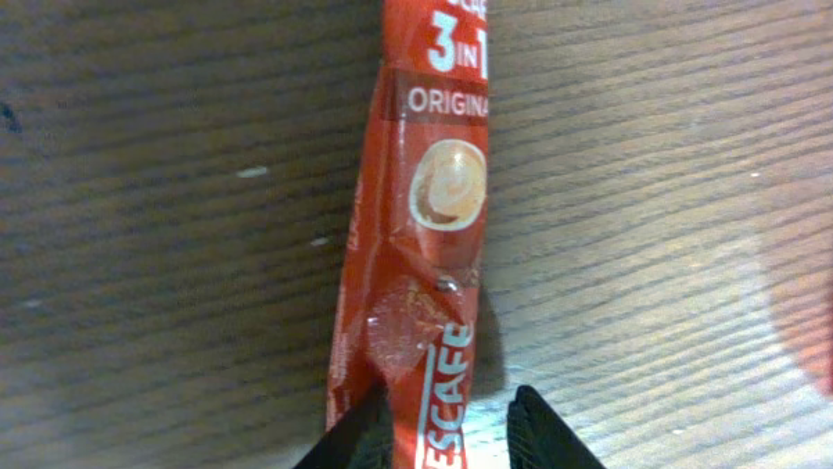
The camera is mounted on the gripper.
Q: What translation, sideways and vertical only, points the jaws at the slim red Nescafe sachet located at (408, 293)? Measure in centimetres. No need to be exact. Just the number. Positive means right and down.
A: -1, -3
